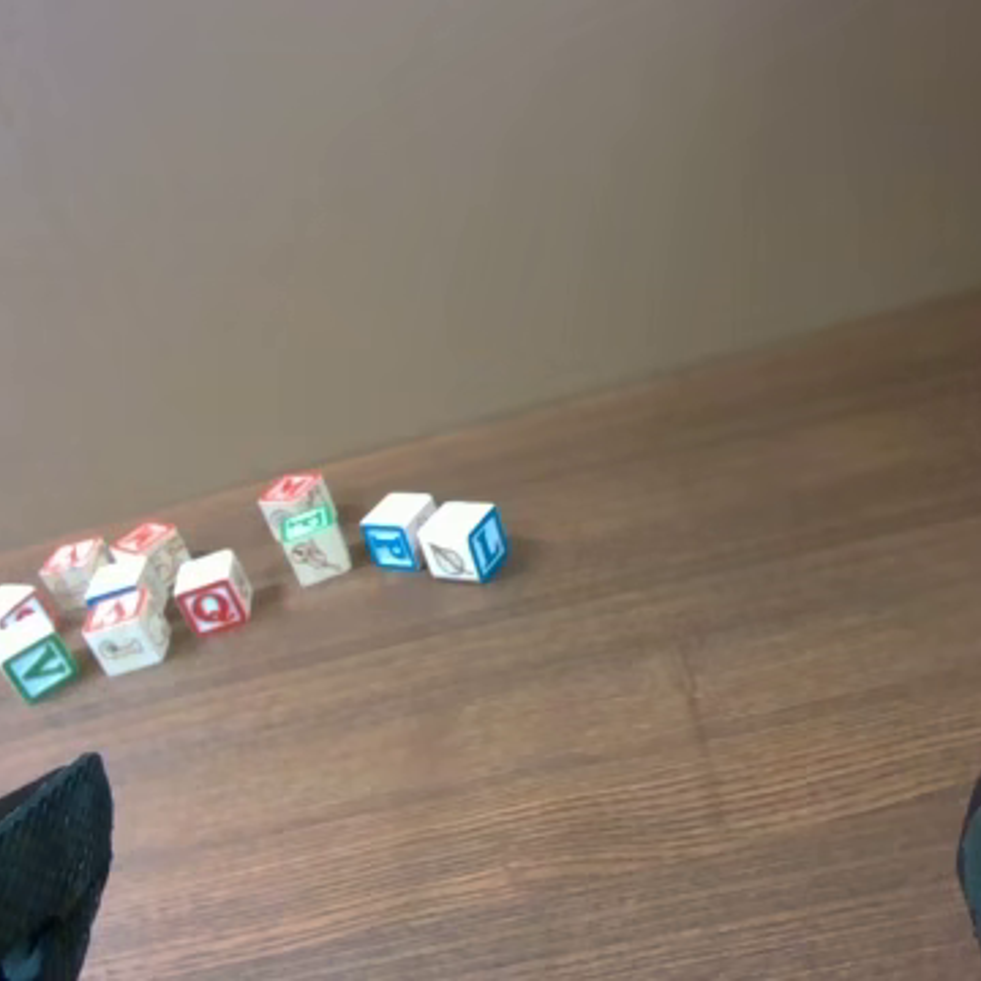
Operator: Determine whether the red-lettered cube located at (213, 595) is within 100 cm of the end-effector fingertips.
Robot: Yes.
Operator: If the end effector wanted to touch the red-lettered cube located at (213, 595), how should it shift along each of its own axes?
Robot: 17.1 cm to the left, 17.2 cm down, 32.4 cm forward.
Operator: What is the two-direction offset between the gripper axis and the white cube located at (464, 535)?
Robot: 3.8 cm to the left, 13.1 cm down.
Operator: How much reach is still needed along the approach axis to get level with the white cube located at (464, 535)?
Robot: 31.5 cm.
